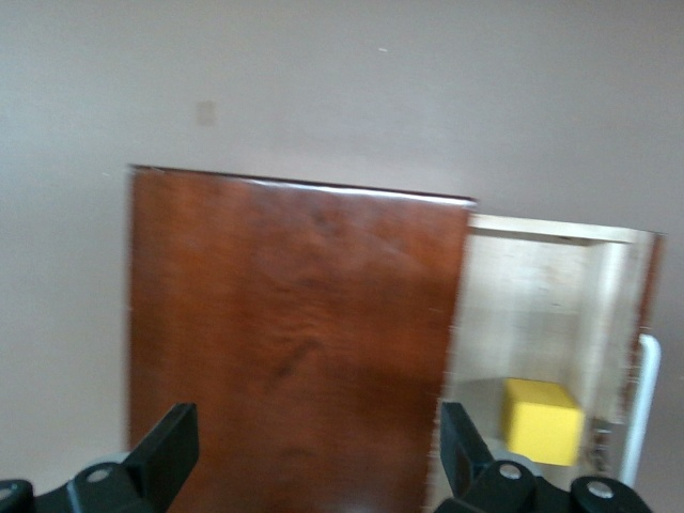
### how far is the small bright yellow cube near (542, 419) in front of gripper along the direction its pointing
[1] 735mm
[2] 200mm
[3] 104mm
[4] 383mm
2

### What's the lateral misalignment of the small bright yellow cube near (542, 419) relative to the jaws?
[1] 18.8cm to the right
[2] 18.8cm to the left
1

